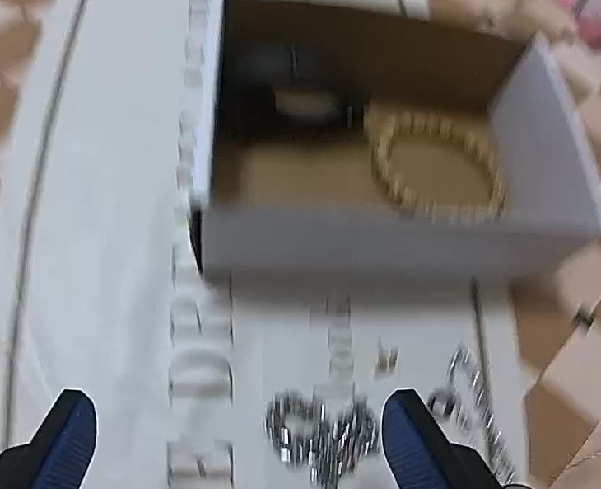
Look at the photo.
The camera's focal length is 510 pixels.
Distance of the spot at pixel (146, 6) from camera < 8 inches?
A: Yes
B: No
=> B
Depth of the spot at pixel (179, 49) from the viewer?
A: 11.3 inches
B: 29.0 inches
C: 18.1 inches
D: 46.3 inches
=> A
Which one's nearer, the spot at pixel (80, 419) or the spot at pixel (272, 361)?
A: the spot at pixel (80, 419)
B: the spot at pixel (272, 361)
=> A
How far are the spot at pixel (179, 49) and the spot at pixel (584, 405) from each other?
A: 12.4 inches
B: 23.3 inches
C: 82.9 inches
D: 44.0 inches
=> A
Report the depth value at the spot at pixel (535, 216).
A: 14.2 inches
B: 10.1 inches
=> B
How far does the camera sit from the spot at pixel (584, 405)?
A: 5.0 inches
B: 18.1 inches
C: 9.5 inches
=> C
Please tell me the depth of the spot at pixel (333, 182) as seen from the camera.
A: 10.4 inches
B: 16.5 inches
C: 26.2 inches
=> A
